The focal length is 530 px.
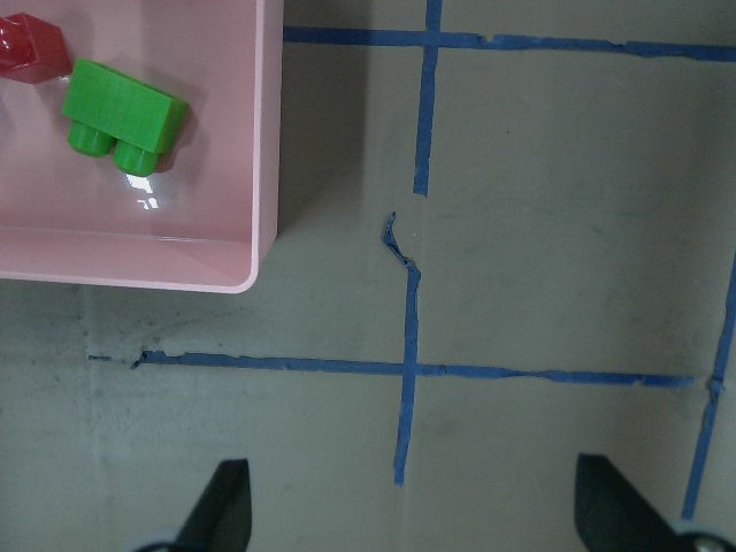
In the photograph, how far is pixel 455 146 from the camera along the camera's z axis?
0.38 metres

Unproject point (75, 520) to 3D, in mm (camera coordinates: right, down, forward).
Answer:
(-250, 207, 451)

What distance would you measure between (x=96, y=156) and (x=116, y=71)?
0.192ft

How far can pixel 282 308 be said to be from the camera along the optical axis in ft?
1.33

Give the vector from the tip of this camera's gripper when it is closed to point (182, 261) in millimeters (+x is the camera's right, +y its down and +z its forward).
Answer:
(-131, -67, 179)

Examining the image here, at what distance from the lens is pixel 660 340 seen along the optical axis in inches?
15.96

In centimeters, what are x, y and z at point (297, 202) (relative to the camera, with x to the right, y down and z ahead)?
(-5.3, -5.3, 38.6)

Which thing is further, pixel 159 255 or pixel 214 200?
pixel 214 200

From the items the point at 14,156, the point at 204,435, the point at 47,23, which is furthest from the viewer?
the point at 204,435

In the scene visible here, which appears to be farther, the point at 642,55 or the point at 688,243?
the point at 688,243

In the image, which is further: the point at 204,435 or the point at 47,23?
the point at 204,435

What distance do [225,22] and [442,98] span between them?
153mm

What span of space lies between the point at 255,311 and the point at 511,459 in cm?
23.5

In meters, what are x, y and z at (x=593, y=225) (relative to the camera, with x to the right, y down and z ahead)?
(0.161, -0.036, 0.386)

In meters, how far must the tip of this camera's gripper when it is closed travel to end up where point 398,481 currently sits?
0.30

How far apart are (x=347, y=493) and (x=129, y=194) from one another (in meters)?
0.29

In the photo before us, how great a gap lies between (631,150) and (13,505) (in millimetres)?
566

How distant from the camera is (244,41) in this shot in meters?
0.36

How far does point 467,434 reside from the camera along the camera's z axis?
0.43 m

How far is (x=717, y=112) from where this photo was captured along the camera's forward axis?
14.41 inches

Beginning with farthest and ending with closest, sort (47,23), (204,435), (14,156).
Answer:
(204,435) → (14,156) → (47,23)

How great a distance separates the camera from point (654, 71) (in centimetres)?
36.1

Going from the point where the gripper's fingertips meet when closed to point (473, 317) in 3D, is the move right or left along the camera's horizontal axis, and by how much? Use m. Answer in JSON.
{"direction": "right", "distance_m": 0.066}

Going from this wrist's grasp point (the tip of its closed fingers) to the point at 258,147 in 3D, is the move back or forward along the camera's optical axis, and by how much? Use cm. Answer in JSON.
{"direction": "forward", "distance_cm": 11.9}

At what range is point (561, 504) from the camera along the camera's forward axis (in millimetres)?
439

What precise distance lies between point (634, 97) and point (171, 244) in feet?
1.10

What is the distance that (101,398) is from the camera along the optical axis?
1.392ft
